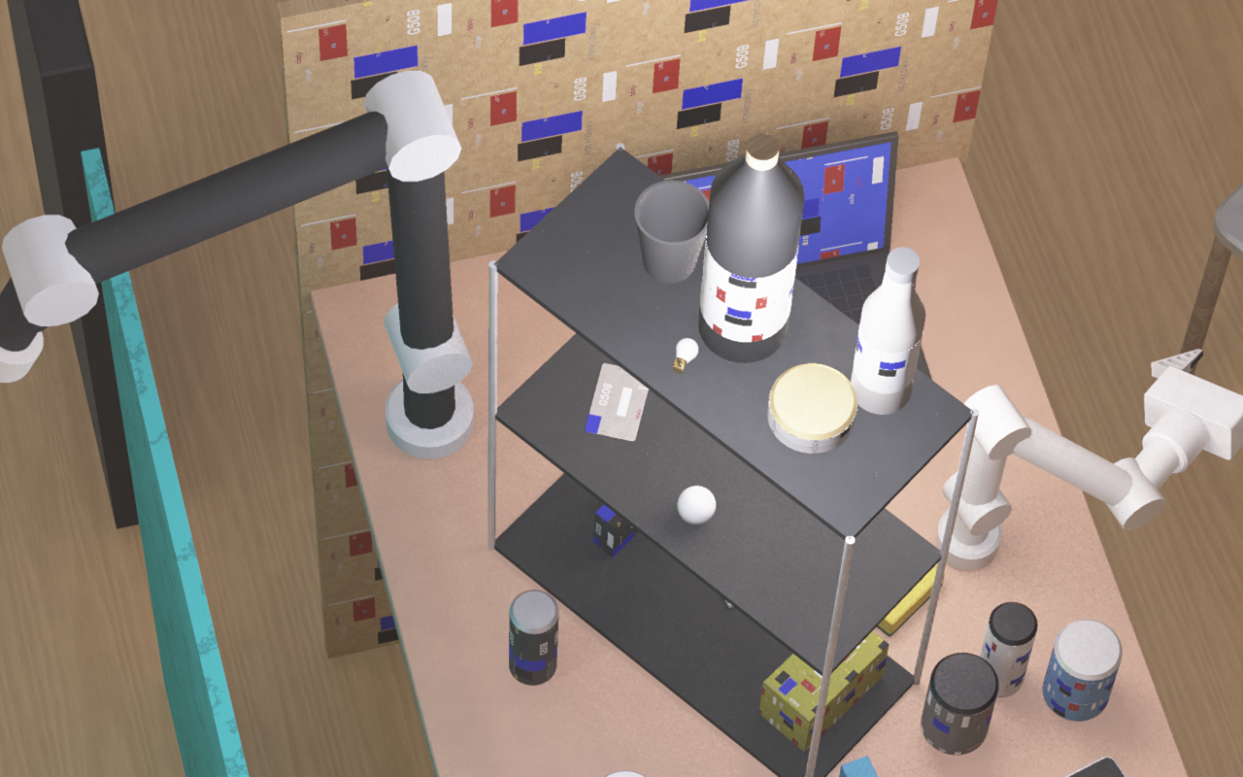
The camera sees the can at (959, 703) at a depth of 417 cm.
The scene depth at the bottle at (890, 337) is 367 cm.
From the camera's viewpoint, the closer of the spot at pixel (121, 109) and the spot at pixel (610, 429) is the spot at pixel (610, 429).
Between the box at (802, 689) and the spot at pixel (1120, 561), the greater distance from the camera belongs to the spot at pixel (1120, 561).
The 3D distance between the can at (959, 703) and the bottle at (890, 337) comes to 64 cm.
The distance between the lens and the spot at pixel (751, 533) is 405 cm.
